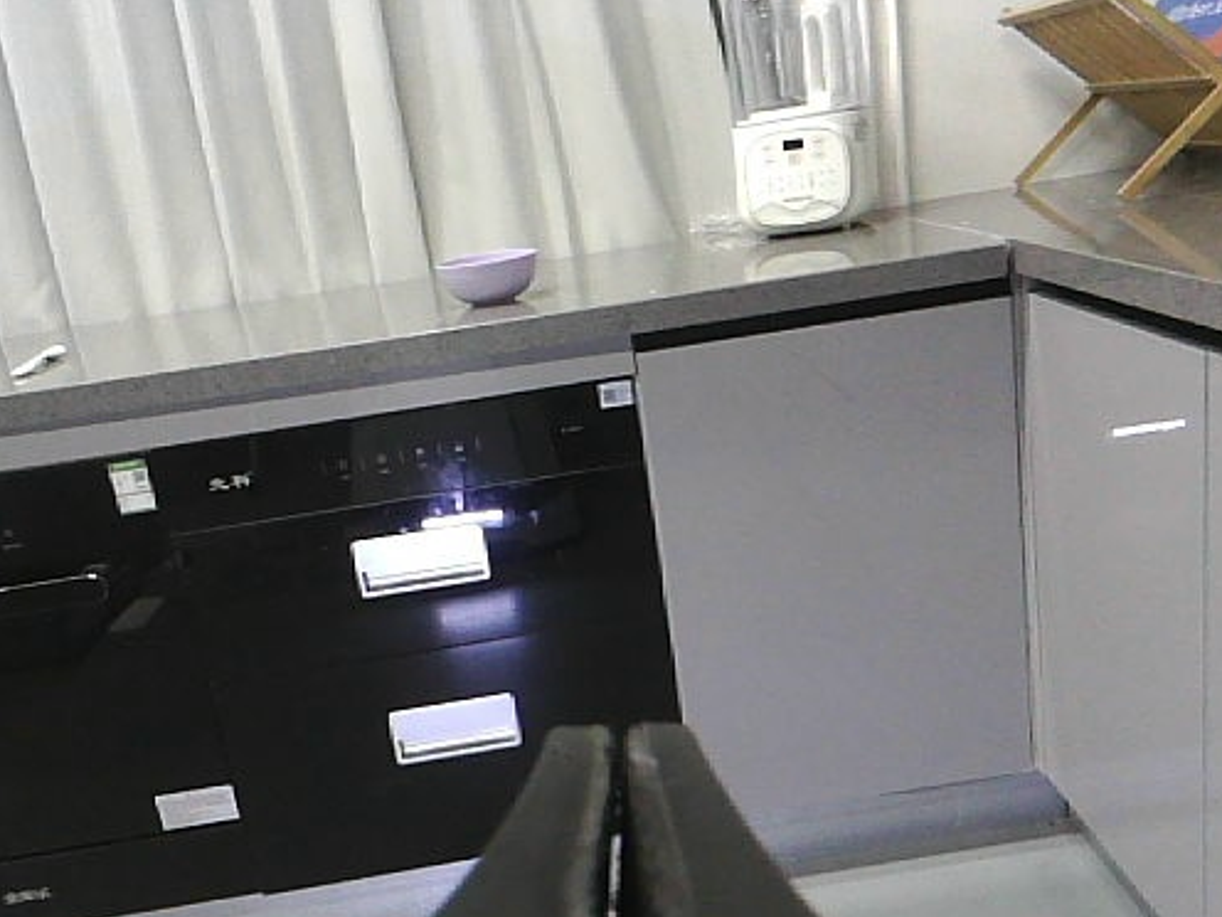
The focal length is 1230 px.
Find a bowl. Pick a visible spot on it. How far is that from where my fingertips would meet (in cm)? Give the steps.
Where the fingertips would meet: at (623, 817), depth ≈ 12.0 cm
Bowl: at (489, 277), depth ≈ 151.3 cm
Forward = object depth − fingertip depth = 151.3 − 12.0 = 139.3 cm
Right of the fingertips ≈ -16.4 cm
Down from the fingertips ≈ -31.8 cm
Straight-line distance = √(forward² + right² + down²) = √(139.3² + (-16.4)² + (-31.8)²) = 143.8 cm
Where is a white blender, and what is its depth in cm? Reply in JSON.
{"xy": [797, 20], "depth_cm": 185.8}
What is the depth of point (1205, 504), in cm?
108.3
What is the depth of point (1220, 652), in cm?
110.8
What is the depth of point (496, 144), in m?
1.96
